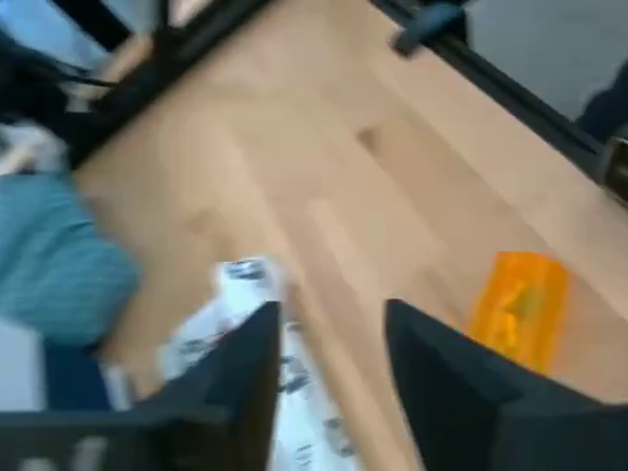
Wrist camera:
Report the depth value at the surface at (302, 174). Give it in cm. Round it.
34 cm
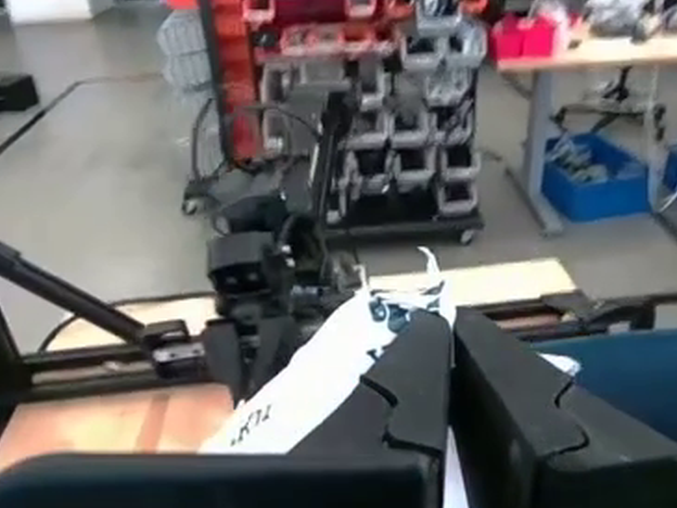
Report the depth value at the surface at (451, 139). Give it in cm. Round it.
241 cm
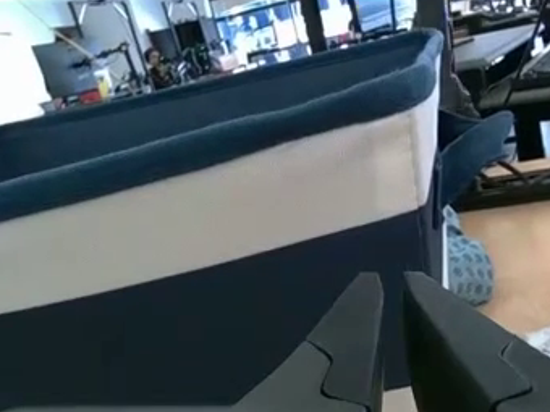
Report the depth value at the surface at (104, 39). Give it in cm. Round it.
425 cm
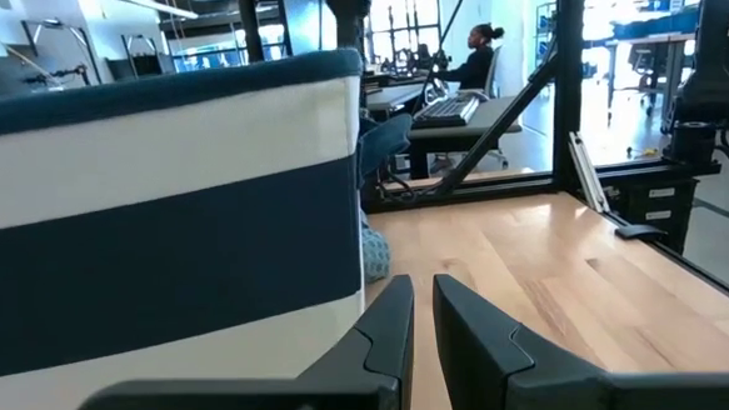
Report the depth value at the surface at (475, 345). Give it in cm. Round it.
7 cm
